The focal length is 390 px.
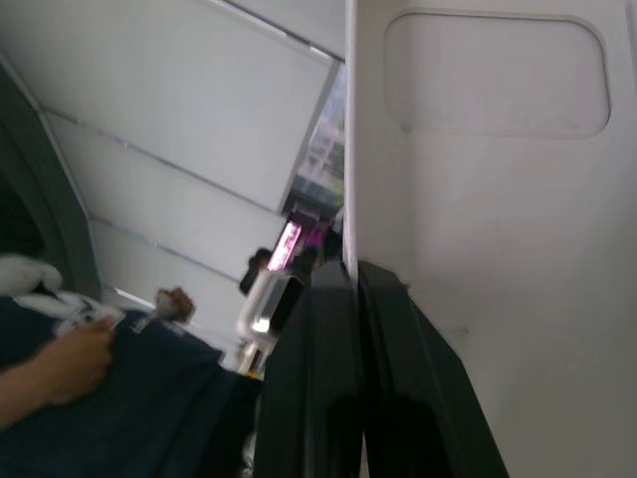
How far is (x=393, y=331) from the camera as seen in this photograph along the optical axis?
6.8cm

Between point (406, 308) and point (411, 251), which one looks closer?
point (406, 308)

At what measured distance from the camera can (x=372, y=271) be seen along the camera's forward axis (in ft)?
0.279

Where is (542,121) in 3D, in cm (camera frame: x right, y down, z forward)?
(7.8, -4.0, 13.2)

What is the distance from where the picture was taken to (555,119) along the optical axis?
13.3 cm

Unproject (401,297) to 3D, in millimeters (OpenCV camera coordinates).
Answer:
(17, 11, 75)

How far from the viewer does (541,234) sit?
12.3 centimetres

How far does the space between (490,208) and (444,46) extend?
0.193ft

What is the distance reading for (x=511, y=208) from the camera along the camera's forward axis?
12.5 cm

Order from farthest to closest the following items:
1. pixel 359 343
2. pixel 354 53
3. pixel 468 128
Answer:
pixel 468 128
pixel 354 53
pixel 359 343

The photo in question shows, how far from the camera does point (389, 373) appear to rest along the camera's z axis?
0.206ft

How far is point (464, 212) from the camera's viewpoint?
123mm

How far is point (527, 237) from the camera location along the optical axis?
0.122 metres

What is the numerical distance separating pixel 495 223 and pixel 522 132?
3.4 centimetres

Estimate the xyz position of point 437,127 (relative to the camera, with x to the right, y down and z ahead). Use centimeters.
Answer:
(4.0, -3.6, 12.8)

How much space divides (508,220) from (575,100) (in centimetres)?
5.3

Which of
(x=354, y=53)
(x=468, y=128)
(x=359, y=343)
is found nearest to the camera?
(x=359, y=343)

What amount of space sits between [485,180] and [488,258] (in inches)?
1.01

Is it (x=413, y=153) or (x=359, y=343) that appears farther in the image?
(x=413, y=153)

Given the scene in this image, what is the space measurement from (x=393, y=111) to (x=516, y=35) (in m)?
0.058

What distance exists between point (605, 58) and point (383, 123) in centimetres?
8.4

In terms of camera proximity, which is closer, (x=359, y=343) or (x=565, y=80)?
(x=359, y=343)

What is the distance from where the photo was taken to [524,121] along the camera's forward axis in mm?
132
